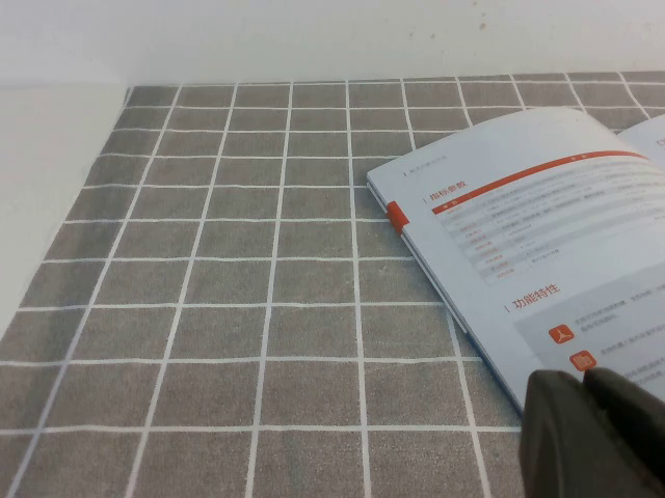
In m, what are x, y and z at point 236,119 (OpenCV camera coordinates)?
(-0.078, -0.117, 0.534)

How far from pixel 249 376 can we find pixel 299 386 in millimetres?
26

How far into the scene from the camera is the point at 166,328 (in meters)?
0.341

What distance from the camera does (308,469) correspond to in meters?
0.273

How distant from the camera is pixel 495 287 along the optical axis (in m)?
0.348

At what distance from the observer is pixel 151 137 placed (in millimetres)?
510

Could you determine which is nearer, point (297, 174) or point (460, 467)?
point (460, 467)

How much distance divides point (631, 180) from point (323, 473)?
26.3cm

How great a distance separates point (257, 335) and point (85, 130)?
0.935ft

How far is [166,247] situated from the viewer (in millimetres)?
397

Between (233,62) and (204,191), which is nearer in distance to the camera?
(204,191)

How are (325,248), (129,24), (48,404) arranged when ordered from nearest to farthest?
(48,404) → (325,248) → (129,24)

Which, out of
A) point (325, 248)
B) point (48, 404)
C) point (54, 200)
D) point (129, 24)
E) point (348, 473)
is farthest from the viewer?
point (129, 24)

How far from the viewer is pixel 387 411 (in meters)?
0.297

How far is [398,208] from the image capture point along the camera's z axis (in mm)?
413

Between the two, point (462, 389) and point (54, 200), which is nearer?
point (462, 389)

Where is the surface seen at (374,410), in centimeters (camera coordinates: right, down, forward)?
(2.2, 7.3, 29.8)

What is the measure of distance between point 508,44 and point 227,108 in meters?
0.265

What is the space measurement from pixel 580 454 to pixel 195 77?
568 millimetres

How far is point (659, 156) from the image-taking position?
480mm

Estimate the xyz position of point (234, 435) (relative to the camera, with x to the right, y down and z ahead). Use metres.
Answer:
(-0.043, 0.081, 0.287)

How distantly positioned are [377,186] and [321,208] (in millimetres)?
42

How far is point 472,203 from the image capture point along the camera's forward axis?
1.308 feet
